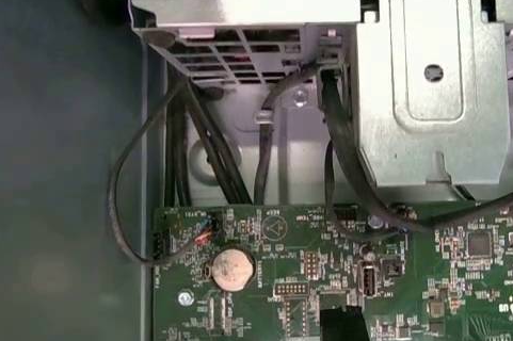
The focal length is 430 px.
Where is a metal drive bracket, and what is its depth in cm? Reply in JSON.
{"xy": [430, 71], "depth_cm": 13.7}
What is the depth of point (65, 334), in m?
0.138
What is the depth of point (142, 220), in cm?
20.2
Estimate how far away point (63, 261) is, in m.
0.139
